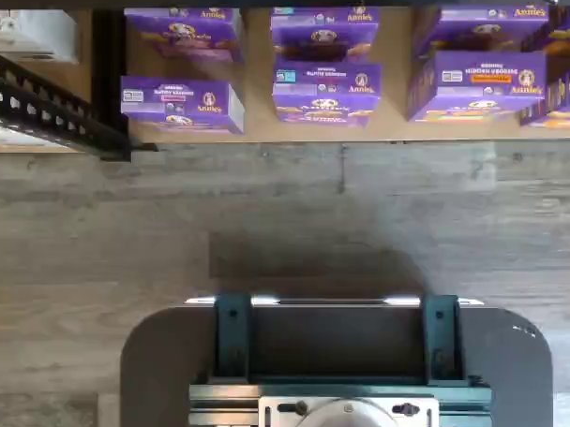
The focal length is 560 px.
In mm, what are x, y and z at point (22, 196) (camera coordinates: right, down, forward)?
(-467, -31, 1025)

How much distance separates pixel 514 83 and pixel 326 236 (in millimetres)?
412

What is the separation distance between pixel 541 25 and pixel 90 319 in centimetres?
86.2

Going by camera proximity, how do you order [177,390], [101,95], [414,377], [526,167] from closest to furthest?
[414,377], [177,390], [101,95], [526,167]

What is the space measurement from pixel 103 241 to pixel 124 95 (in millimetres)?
368

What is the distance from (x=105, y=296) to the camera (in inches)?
40.09

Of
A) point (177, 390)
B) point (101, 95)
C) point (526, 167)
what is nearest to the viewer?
point (177, 390)

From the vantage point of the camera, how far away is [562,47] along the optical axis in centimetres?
82.4

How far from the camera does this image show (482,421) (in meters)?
0.595

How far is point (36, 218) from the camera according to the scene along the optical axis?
102.4 cm

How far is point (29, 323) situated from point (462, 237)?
785 millimetres

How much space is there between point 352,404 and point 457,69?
1.407 ft

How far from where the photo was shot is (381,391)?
59.6 centimetres

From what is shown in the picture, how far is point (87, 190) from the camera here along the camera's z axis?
1.020 meters

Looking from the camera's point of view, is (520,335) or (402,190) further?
(402,190)

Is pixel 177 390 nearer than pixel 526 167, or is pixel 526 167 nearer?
pixel 177 390

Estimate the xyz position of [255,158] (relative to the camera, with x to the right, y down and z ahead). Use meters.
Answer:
(-0.053, -0.098, 1.008)

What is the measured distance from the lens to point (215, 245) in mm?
1010

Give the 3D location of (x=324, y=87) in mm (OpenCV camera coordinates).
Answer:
(51, -161, 725)

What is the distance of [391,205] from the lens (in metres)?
0.995

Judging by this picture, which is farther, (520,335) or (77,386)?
(77,386)

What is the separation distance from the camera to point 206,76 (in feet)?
3.095

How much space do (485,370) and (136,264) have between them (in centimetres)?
62.1
